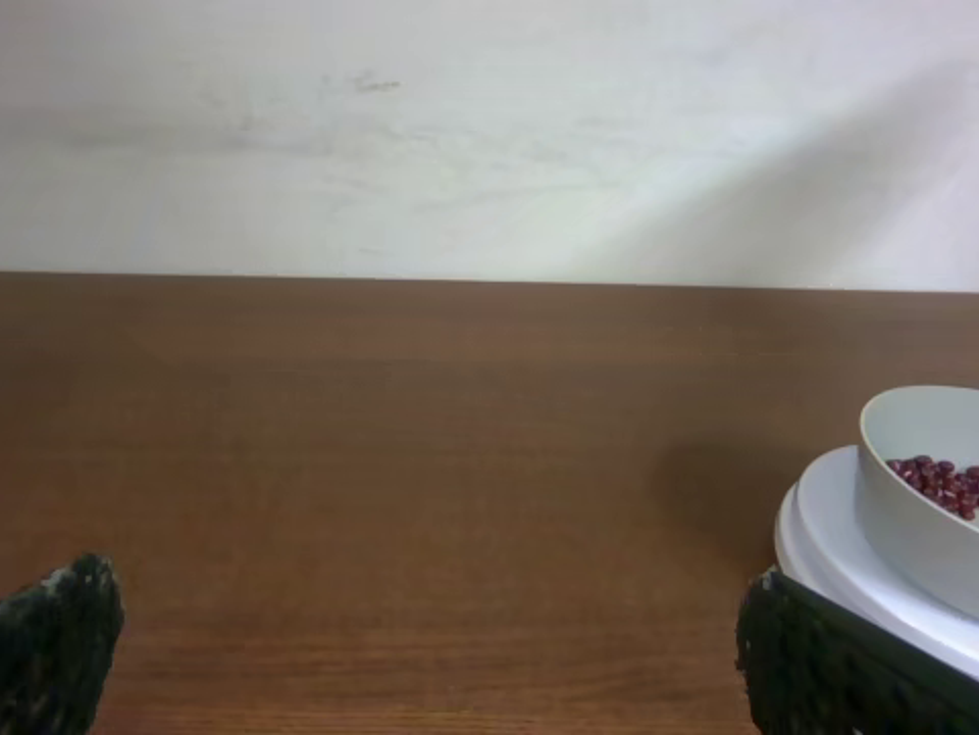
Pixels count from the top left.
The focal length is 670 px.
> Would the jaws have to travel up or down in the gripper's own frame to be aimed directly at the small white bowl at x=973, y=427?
down
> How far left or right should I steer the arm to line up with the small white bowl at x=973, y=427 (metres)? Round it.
0.25 meters to the right
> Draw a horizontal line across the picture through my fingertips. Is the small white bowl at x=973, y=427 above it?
yes
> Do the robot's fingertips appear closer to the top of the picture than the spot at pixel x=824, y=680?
yes
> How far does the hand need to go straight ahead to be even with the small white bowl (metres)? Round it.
0.20 meters
